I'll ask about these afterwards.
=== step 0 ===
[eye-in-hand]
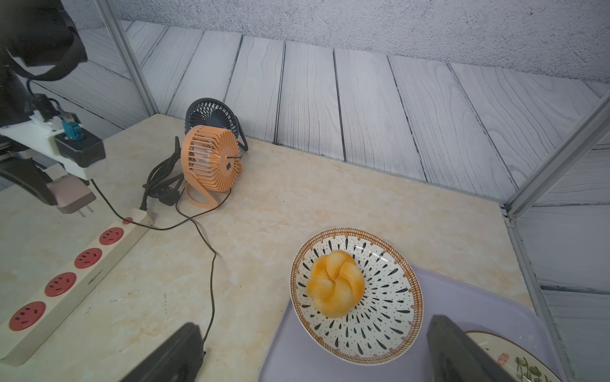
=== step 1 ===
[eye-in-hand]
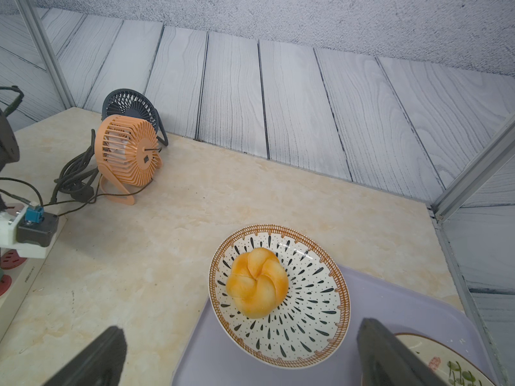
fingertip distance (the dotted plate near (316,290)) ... 272 mm
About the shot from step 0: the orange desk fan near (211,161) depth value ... 418 mm
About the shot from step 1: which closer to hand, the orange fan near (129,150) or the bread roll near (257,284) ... The bread roll
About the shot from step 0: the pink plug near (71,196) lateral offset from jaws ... 355 mm to the left
